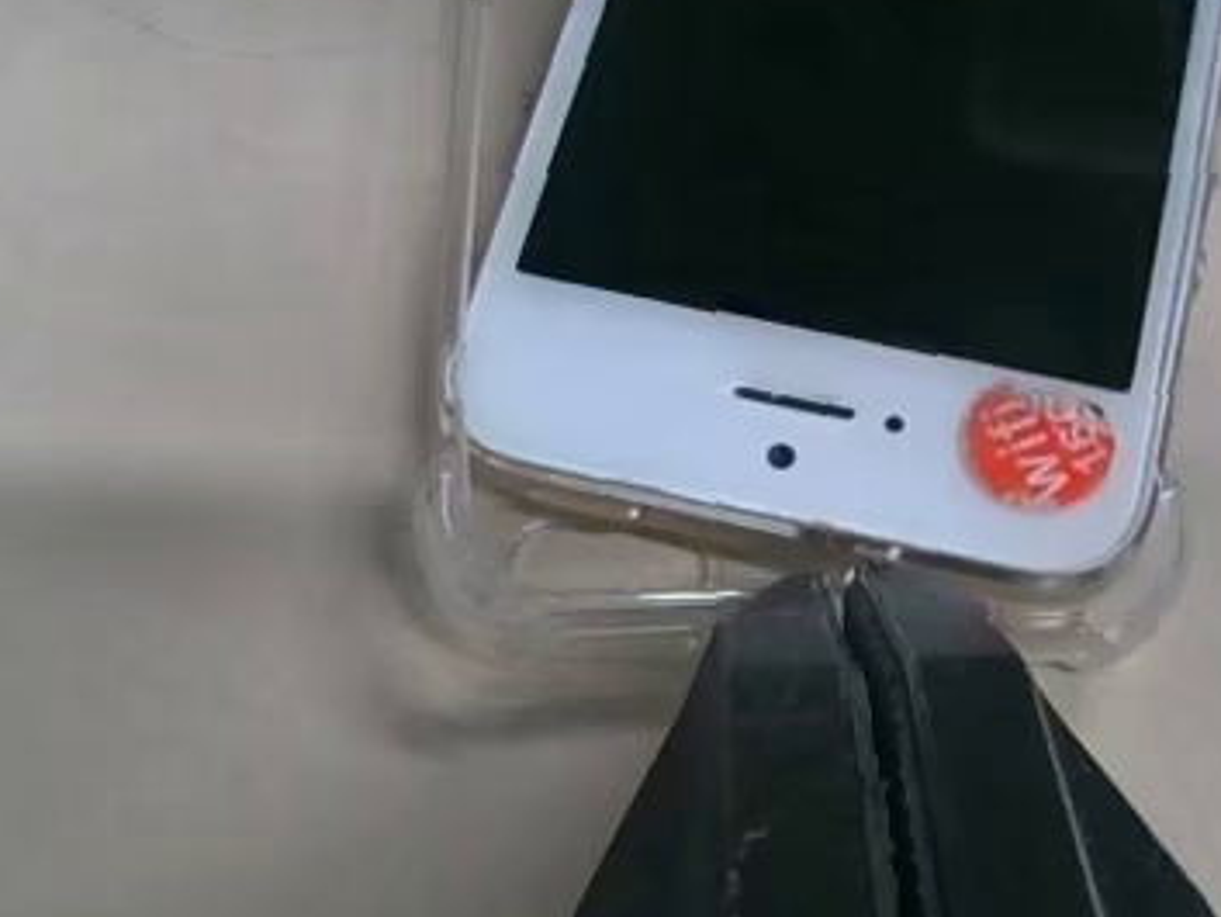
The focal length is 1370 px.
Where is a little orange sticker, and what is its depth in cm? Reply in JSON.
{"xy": [1042, 448], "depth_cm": 11.1}
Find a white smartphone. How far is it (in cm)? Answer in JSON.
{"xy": [842, 257], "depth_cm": 11.4}
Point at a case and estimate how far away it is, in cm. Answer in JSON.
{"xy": [558, 579], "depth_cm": 10.5}
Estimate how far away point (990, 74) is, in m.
0.122
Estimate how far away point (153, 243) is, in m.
0.112
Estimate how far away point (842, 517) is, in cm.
10.7
